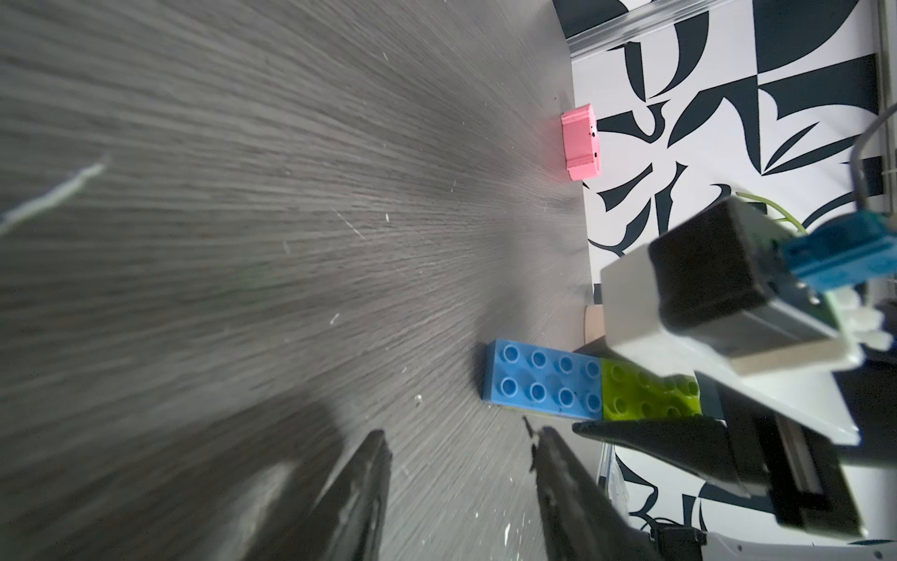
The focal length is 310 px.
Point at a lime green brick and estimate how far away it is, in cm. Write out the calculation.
Pixel: (640, 394)
Opposite edges: (602, 389), (698, 386)
Size in pixels = √((698 - 602)² + (389 - 386)²) = 96 px
Physical size ≈ 4.9 cm
Depth = focal length · physical size / size in pixels = 310 · 4.9 / 96 = 15.8 cm
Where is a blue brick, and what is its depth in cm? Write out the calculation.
Pixel: (537, 378)
Opposite edges: (486, 369), (601, 391)
Size in pixels = √((601 - 486)² + (391 - 369)²) = 117 px
Physical size ≈ 6.1 cm
Depth = focal length · physical size / size in pixels = 310 · 6.1 / 117 = 16.2 cm
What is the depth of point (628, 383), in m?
0.163
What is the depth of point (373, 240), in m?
0.113
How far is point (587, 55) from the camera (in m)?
0.664
